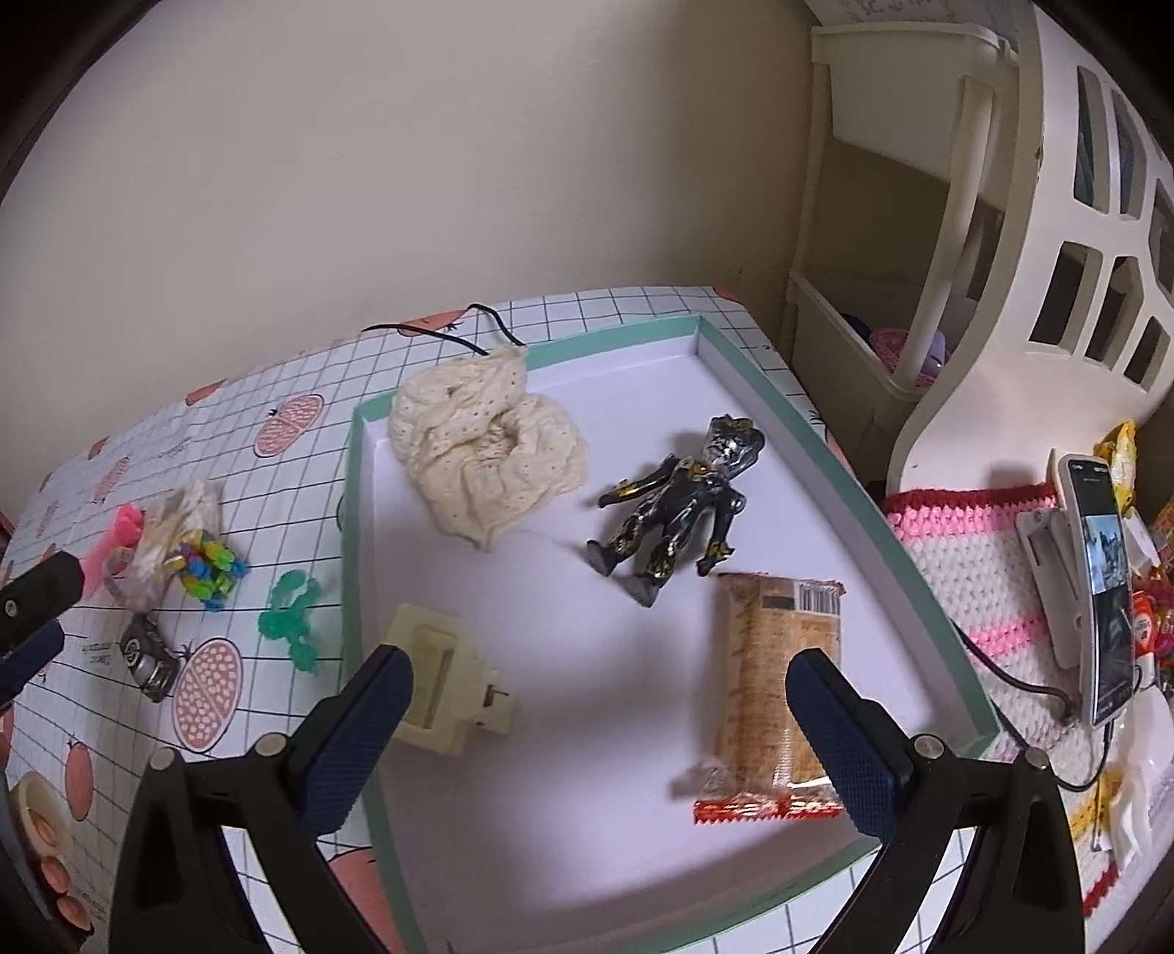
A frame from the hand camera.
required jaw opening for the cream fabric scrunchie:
8 centimetres.
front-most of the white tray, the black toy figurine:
The white tray.
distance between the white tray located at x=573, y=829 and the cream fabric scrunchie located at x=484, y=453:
17 centimetres.
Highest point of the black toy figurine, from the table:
4 centimetres.
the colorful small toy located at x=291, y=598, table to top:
2 centimetres.
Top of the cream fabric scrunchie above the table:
6 centimetres.
